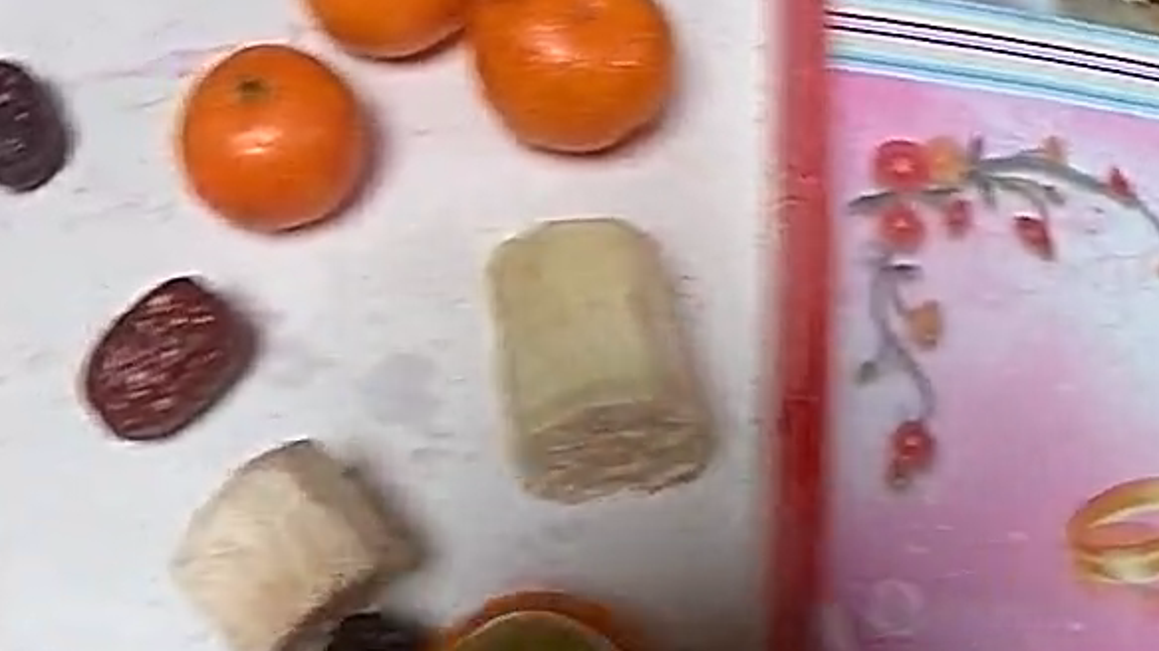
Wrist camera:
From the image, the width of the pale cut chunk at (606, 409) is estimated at 3cm.
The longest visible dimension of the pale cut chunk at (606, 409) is 4cm.
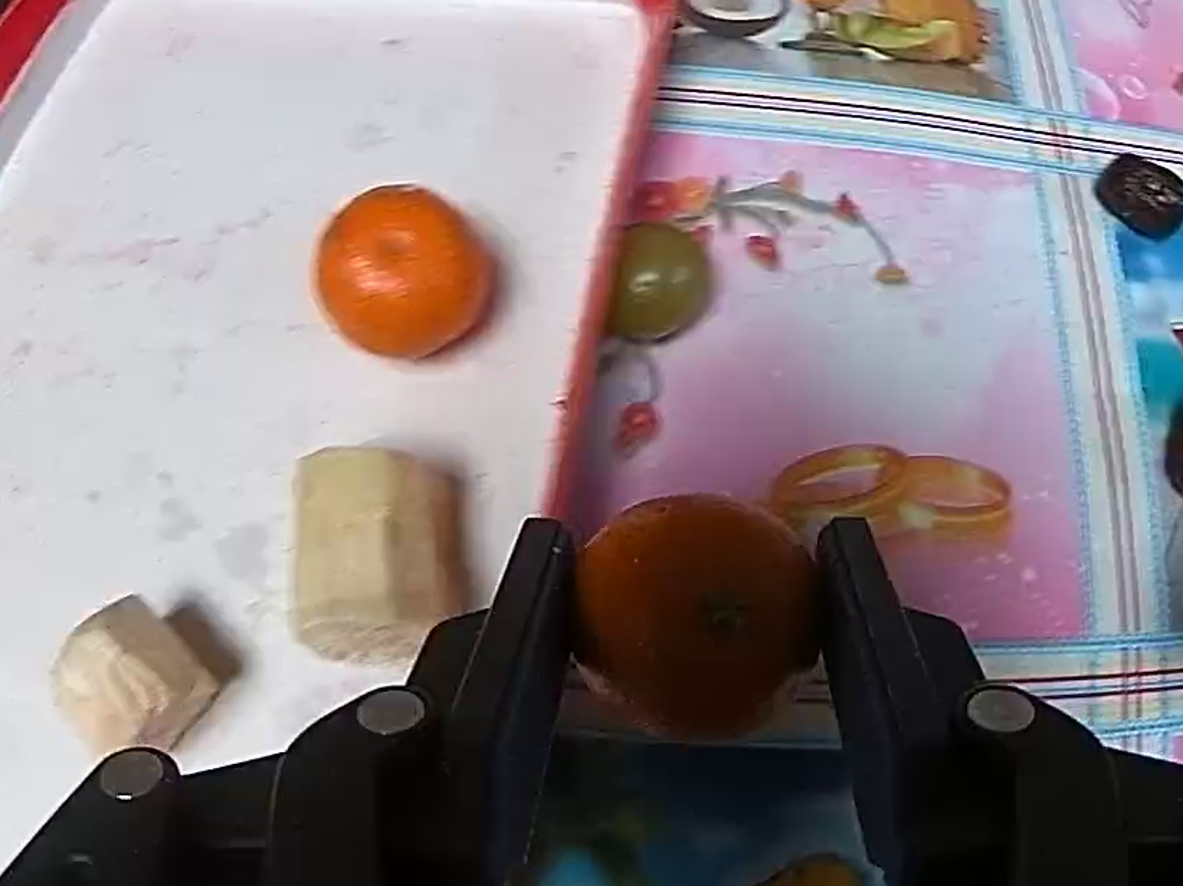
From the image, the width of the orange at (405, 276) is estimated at 3cm.
